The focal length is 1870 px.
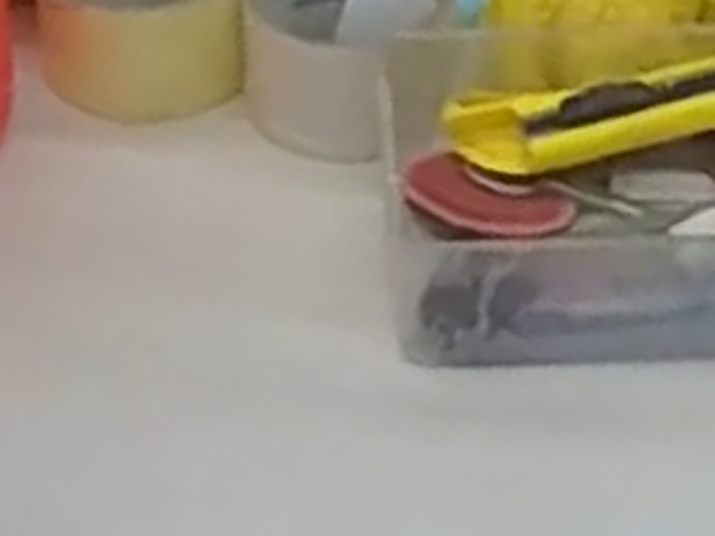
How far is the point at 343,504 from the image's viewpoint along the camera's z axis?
0.602m

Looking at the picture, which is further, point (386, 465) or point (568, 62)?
point (568, 62)

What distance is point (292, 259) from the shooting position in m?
0.691

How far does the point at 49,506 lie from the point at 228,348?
0.291 feet

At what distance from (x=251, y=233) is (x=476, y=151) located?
92mm

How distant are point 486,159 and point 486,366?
94mm

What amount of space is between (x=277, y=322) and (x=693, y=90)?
0.183 metres

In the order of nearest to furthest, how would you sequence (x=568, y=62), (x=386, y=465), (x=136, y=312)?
(x=386, y=465) → (x=136, y=312) → (x=568, y=62)

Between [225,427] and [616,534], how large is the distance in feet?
0.435

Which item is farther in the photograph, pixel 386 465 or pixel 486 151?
pixel 486 151

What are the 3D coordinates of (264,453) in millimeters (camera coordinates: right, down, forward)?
(-30, 60, 618)

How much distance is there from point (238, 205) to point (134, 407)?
4.48 inches

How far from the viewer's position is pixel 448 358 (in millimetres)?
659

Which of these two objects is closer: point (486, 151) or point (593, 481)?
point (593, 481)

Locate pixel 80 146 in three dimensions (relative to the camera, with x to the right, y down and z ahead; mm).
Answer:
(-112, -49, 760)

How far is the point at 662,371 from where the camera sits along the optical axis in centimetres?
66.3

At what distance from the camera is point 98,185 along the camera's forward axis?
2.435ft

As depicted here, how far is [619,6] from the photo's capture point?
747 millimetres

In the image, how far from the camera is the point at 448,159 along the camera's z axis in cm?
72.1

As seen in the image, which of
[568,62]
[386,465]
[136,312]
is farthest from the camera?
[568,62]

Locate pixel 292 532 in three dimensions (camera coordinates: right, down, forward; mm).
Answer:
(-20, 82, 593)

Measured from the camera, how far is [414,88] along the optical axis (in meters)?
0.737

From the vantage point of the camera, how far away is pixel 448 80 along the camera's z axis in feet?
2.447
